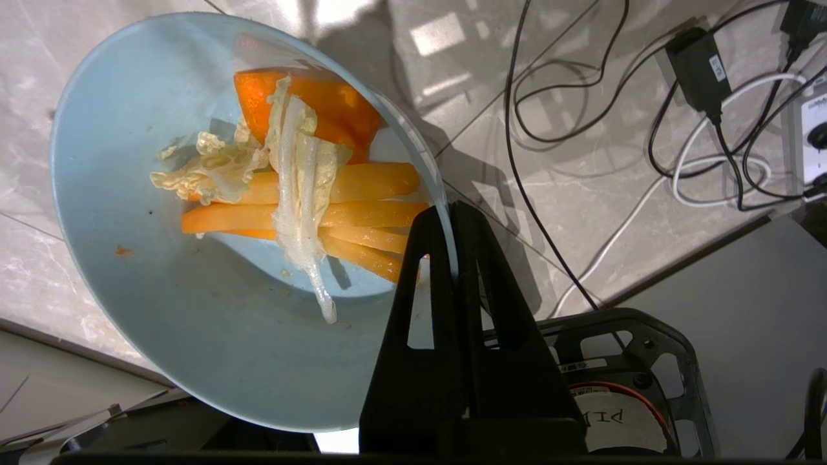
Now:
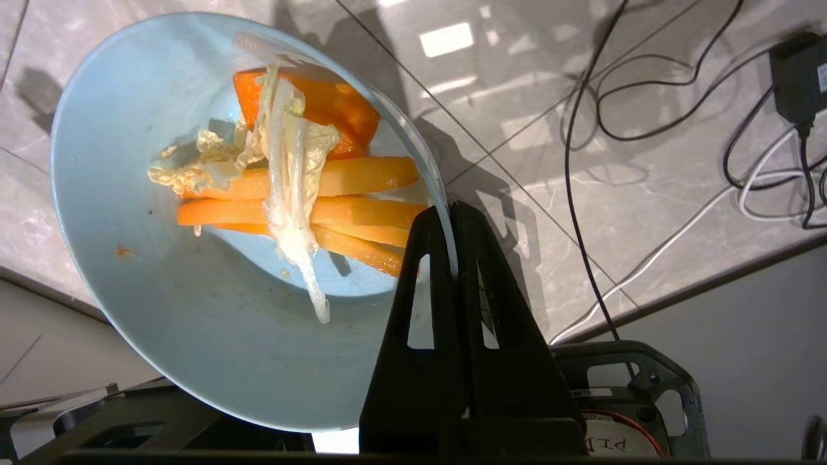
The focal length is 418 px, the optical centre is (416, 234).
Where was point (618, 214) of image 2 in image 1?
[561, 212]
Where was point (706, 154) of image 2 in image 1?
[632, 147]
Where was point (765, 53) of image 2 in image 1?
[661, 49]
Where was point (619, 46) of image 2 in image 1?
[526, 56]
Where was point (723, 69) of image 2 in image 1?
[627, 67]
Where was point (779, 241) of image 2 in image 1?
[722, 225]
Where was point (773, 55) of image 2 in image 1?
[668, 51]
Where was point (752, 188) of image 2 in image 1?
[682, 177]
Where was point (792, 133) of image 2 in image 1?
[706, 121]
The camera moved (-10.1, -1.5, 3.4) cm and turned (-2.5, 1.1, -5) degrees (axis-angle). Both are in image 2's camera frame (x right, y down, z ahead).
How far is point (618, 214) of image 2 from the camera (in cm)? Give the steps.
In image 1: (561, 212)
Lens distortion: small
Without the rotation = (561, 212) rotated by (2.5, -1.1, 5) degrees = (555, 206)
Shift in x = 555 − 618 = -63 px
Pixels from centre = 555 − 416 = 139 px
Depth = (focal length × move right − pixels from centre × move ahead) ÷ shift = (418 × (-10.1) − 139 × 3.4) ÷ (-63) = (-4221.8 − 472.6) ÷ (-63) = -4694.4 ÷ (-63) = 74.5 cm
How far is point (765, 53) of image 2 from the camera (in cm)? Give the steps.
In image 1: (661, 49)
Lens distortion: small
Without the rotation = (661, 49) rotated by (2.5, -1.1, 5) degrees = (671, 51)
Shift in x = 671 − 765 = -94 px
Pixels from centre = 671 − 416 = 255 px
Depth = (focal length × move right − pixels from centre × move ahead) ÷ shift = (418 × (-10.1) − 255 × 3.4) ÷ (-94) = (-4221.8 − 867) ÷ (-94) = -5088.8 ÷ (-94) = 54.1 cm
